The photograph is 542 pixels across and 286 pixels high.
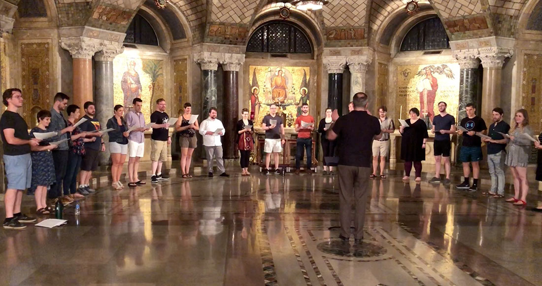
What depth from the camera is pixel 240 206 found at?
7.67m

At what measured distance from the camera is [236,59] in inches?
566

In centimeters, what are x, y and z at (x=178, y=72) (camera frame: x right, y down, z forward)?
(-276, -210, 1493)

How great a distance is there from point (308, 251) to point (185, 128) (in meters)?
5.94

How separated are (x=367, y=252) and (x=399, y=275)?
0.74 meters

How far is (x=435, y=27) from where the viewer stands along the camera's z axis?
1559 cm

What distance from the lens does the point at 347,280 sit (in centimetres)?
431

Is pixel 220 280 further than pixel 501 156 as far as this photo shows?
No

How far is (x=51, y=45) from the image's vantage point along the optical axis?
11672 mm

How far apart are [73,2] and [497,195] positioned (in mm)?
9732

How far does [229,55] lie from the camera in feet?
46.8

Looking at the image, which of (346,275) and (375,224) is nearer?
(346,275)

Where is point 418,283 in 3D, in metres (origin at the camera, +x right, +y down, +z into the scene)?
(1.26, 1.19, 4.28)

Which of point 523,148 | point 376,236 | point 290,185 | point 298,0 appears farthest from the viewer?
point 298,0

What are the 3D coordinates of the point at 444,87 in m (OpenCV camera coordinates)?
(5.34, -1.70, 15.46)

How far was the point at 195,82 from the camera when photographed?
47.9ft

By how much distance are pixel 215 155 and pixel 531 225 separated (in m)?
6.71

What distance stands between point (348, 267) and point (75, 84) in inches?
365

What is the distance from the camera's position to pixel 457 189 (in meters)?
9.61

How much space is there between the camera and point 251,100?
16297mm

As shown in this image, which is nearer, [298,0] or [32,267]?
[32,267]

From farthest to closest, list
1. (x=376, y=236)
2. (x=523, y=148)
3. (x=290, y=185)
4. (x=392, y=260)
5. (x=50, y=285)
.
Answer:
1. (x=290, y=185)
2. (x=523, y=148)
3. (x=376, y=236)
4. (x=392, y=260)
5. (x=50, y=285)

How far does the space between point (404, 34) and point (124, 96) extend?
8.87m
